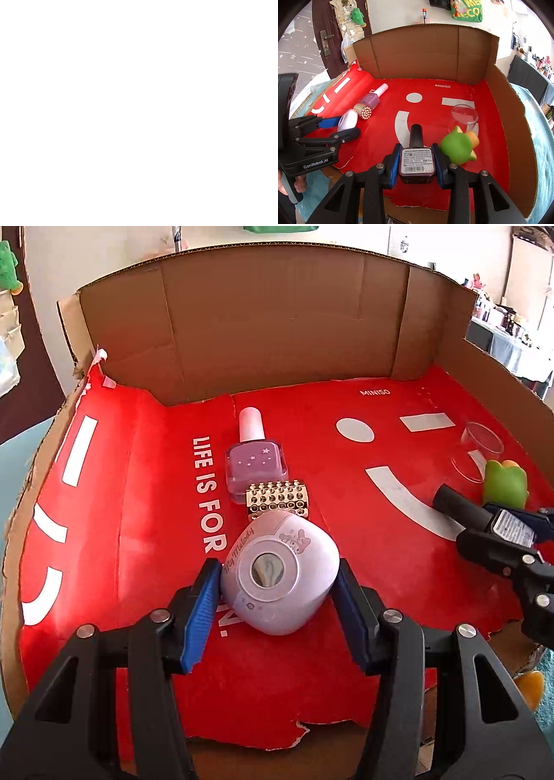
From the lens, the green toy seen at (457, 149) is about 3.9 inches away.
The direct distance between the gadget seen at (347, 121) and the green toy seen at (457, 149) works out to 6.4 inches.
In this photo, of the gadget seen at (347, 121) and the dark nail polish bottle seen at (416, 160), the one closer to the camera is the dark nail polish bottle.
As for point (469, 112) and point (346, 73), the farther away is point (346, 73).
The Euclidean distance from the dark nail polish bottle seen at (416, 160) to point (469, 112) measures 3.7 inches.
